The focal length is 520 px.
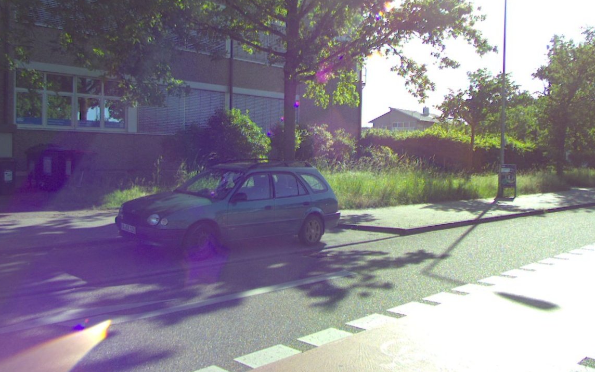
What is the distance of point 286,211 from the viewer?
885 centimetres

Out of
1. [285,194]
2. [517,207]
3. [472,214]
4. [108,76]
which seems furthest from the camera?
[517,207]

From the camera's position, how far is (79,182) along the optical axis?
41.7 feet

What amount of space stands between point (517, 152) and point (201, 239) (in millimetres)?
31336

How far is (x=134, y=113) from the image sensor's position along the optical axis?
69.6ft

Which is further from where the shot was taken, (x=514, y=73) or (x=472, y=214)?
(x=514, y=73)

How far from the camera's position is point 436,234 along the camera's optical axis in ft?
36.8

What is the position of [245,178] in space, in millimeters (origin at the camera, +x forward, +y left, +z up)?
(9600, 978, 139)

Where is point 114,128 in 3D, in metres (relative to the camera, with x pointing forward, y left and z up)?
(20.70, 7.63, 2.28)

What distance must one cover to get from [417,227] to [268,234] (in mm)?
4321

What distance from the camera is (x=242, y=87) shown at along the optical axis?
25499mm

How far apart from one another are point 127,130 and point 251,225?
47.3 ft

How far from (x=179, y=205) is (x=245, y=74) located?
1901 centimetres

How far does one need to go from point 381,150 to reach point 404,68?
891cm

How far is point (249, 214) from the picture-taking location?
8278 mm

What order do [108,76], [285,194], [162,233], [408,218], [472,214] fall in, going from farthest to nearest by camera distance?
1. [472,214]
2. [408,218]
3. [285,194]
4. [108,76]
5. [162,233]

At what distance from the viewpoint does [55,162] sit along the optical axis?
1545 cm

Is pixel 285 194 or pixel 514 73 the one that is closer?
pixel 285 194

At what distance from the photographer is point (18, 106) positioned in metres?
20.7

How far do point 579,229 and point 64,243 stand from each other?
10.9 metres

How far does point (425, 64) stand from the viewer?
19111 mm

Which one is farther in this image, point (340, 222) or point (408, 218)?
point (408, 218)

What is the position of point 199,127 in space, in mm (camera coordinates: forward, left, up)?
(20468, 3983, 2287)
